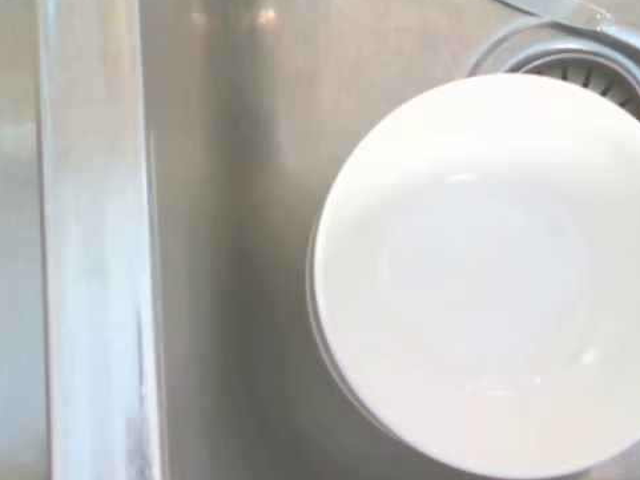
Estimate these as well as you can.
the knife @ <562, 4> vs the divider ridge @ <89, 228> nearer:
divider ridge
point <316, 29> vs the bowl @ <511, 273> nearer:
bowl @ <511, 273>
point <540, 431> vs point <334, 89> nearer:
point <540, 431>
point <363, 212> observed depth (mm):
319
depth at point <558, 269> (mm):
332
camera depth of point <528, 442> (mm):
312
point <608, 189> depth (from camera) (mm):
320
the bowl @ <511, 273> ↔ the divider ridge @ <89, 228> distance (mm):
184
